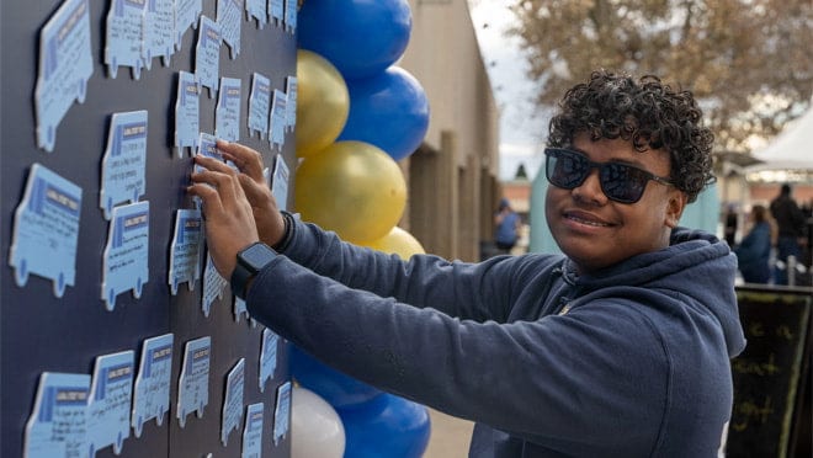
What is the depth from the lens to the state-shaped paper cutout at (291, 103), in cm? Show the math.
Opposite edges: (291, 75), (291, 132)
Actual size across the view ≈ 15.9 cm
Size in pixels = 132 - 75 = 57 px
Focal length ≈ 1040 px
Distance from the camera = focal length × actual size / size in pixels = 1040 × 15.9 / 57 = 290.1 cm
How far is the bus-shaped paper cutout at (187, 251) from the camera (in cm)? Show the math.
Opposite edges: (183, 209), (176, 294)
Actual size across the view ≈ 17.3 cm
Size in pixels = √((183 - 176)² + (294 - 209)²) = 85 px
Distance from the camera = focal length × actual size / size in pixels = 1040 × 17.3 / 85 = 211.7 cm
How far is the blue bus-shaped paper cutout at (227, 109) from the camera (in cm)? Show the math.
Opposite edges: (229, 77), (226, 140)
Actual size across the view ≈ 14.0 cm
Size in pixels = √((229 - 226)² + (140 - 77)²) = 63 px
Distance from the camera = focal length × actual size / size in pixels = 1040 × 14.0 / 63 = 231.1 cm
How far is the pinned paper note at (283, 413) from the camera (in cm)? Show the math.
Opposite edges: (281, 385), (277, 445)
Actual size across the view ≈ 17.6 cm
Size in pixels = √((281 - 277)² + (445 - 385)²) = 60 px
Distance from the camera = focal length × actual size / size in pixels = 1040 × 17.6 / 60 = 305.1 cm
